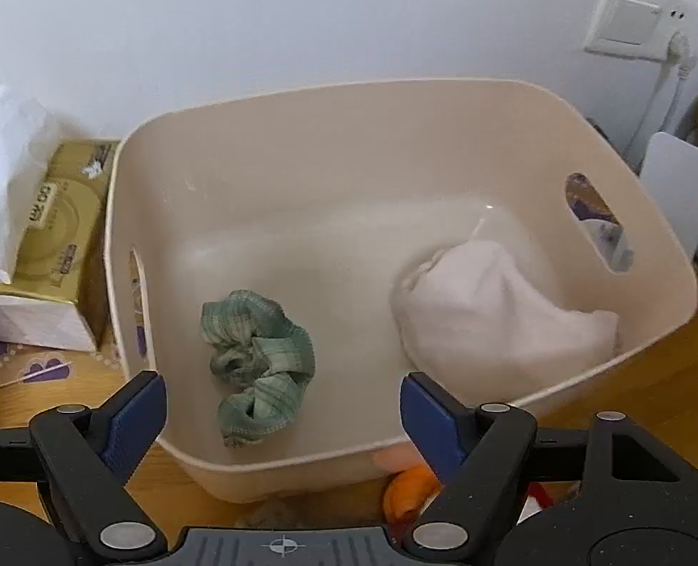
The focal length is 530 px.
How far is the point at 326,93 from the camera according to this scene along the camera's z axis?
270 millimetres

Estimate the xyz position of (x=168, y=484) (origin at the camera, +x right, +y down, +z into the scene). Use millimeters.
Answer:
(-89, 104, 244)

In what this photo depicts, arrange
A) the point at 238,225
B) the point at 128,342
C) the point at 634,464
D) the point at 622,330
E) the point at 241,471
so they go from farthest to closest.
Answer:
the point at 238,225, the point at 622,330, the point at 128,342, the point at 241,471, the point at 634,464

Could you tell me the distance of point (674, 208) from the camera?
296 mm

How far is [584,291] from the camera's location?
12.22 inches

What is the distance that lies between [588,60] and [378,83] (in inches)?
10.75

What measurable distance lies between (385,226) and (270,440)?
6.22 inches

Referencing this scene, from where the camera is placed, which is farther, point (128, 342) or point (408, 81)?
point (408, 81)

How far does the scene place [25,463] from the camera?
8.0cm

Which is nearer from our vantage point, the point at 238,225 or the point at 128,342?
the point at 128,342

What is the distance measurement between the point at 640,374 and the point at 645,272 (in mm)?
97

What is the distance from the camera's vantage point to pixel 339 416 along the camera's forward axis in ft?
0.915

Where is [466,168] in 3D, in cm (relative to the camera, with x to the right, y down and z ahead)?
(7.9, -7.5, 34.0)

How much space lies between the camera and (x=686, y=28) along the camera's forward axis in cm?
41.5

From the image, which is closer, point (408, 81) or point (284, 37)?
point (408, 81)

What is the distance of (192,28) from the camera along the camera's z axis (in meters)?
0.303

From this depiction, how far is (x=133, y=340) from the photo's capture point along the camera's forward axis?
188mm

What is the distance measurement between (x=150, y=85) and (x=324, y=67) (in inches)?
4.91

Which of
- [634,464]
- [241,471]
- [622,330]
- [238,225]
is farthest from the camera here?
[238,225]

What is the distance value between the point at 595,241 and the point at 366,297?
15.0cm

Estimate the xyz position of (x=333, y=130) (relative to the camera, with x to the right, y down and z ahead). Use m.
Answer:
(-0.008, -0.085, 0.290)

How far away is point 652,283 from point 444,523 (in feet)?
0.809

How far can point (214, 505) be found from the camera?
0.242 m
